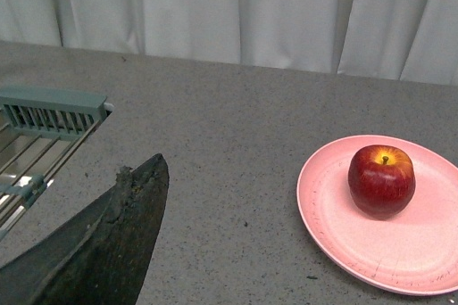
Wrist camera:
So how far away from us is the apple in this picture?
About 15.4 inches.
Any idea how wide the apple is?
About 2.9 inches.
